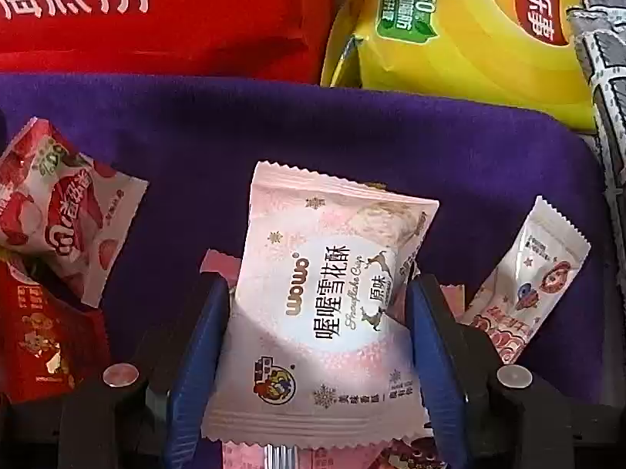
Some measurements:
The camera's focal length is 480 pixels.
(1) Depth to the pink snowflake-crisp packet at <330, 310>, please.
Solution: 102 mm
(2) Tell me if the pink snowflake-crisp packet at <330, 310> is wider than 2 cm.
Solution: Yes
